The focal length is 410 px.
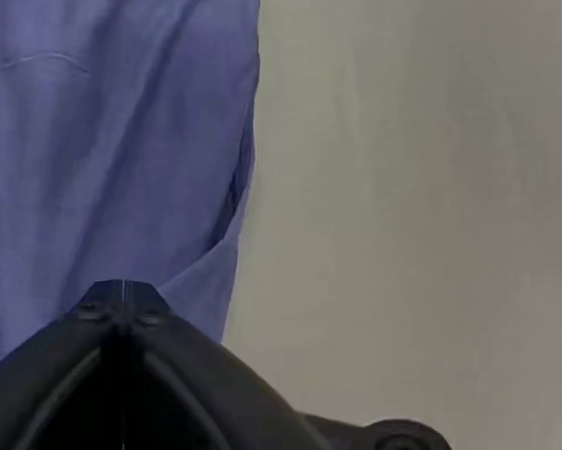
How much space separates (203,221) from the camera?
0.606ft

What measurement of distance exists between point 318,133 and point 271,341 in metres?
0.107

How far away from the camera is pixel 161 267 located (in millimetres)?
155

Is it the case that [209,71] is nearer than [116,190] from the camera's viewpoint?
No

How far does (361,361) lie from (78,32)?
21.8cm

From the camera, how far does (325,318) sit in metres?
0.199

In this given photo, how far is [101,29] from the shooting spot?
0.574 feet

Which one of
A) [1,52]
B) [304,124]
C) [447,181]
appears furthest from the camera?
[447,181]

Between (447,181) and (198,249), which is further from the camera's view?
(447,181)

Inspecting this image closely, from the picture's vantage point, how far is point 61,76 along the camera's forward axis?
0.160 m

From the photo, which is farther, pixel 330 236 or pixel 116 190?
pixel 330 236

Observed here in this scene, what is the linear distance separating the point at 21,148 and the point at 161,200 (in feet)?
0.226

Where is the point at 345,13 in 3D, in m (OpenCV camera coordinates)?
(0.051, -0.135, 0.251)

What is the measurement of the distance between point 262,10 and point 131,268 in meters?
0.170

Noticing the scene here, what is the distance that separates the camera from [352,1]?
0.259 metres

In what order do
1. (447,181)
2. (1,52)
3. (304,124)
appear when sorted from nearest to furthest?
1. (1,52)
2. (304,124)
3. (447,181)

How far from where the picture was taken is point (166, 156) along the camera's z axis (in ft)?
0.604

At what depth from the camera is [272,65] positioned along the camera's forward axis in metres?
0.217

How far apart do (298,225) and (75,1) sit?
169 millimetres

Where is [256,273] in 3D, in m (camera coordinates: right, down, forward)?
(-0.011, 0.022, 0.189)

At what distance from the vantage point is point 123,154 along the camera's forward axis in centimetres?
17.4

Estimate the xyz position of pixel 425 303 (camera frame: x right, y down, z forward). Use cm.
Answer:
(8.3, 4.6, 22.6)

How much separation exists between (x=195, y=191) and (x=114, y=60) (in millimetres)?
78
